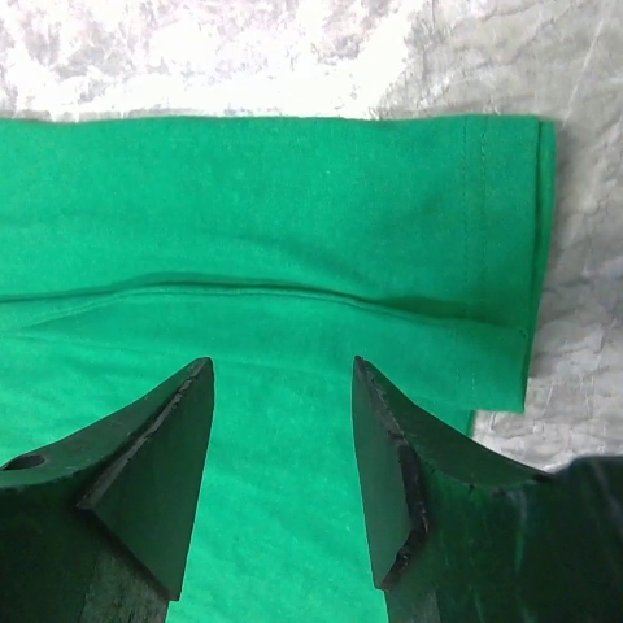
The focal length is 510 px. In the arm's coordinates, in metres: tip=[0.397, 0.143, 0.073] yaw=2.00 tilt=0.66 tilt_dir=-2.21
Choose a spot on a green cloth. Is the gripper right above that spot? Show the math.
Green cloth: at (59, 265)
Going straight down, the gripper lands at: (337, 316)
Offset right in the image: about -0.135 m
Offset up in the image: about 0.011 m
Image right, in the arm's axes = (cos(yaw), sin(yaw)) = (cos(2.00), sin(2.00)) = (-0.416, 0.909)
Image up, in the arm's axes = (-sin(yaw), cos(yaw)) = (-0.909, -0.416)
Move = offset right * image right + offset up * image up = -0.135 * (-0.416, 0.909) + 0.011 * (-0.909, -0.416) = (0.046, -0.127) m
New position = tip + move = (0.397, 0.143) + (0.046, -0.127) = (0.443, 0.016) m
Length of the move = sqrt(0.046^2 + (-0.127)^2) = 0.135 m
Lined up (within 0.02 m)? 0.135 >= 0.02, so no
